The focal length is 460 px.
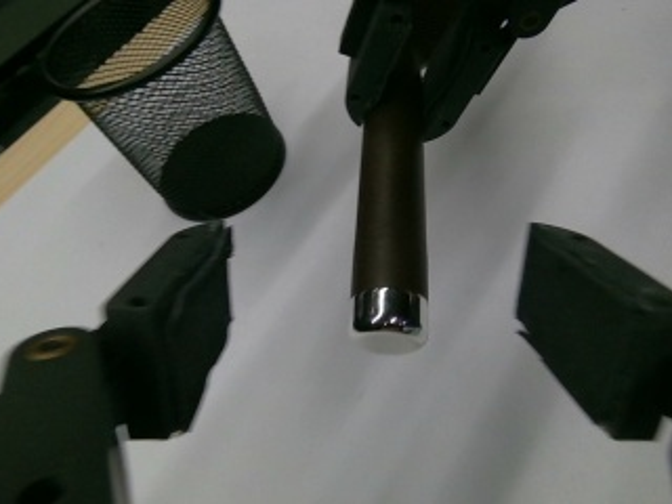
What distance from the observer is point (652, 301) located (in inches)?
2.74

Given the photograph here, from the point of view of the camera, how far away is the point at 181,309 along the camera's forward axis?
0.075 m

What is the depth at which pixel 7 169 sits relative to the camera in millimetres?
386

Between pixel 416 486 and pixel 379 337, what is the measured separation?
0.315 ft

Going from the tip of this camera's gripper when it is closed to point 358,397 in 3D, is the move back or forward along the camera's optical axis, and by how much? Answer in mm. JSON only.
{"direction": "forward", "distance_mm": 83}

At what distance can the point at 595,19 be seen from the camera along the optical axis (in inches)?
10.72

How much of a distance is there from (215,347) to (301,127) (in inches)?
8.75

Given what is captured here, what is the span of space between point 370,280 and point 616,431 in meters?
0.058

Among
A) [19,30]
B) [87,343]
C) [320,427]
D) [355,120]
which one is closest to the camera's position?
[87,343]

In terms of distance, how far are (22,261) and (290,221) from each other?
18.2 cm

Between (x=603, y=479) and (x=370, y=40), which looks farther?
(x=603, y=479)

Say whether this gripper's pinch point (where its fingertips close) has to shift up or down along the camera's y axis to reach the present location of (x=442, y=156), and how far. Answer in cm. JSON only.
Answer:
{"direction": "up", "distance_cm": 5.5}

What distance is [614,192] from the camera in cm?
21.2

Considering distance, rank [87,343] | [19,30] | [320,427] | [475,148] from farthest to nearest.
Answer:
[19,30], [475,148], [320,427], [87,343]

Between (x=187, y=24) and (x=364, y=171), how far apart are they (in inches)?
5.86

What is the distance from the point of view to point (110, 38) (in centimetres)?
23.0

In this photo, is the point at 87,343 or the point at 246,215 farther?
the point at 246,215

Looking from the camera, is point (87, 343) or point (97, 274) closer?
point (87, 343)

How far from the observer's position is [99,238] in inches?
11.24

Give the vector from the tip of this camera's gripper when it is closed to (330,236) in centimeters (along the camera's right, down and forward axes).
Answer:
(-1.5, -1.0, 13.0)

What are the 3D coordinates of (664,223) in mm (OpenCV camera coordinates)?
(146, -13, 198)

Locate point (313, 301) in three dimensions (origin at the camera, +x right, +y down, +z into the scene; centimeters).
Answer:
(-1.1, 2.4, 22.4)

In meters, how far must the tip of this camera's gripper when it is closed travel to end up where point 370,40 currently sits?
0.060

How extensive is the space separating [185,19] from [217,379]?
17.4 cm

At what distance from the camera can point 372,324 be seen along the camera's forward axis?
4.18 inches

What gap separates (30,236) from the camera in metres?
0.304

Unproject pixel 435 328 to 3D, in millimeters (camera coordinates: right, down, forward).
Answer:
(44, 34, 201)
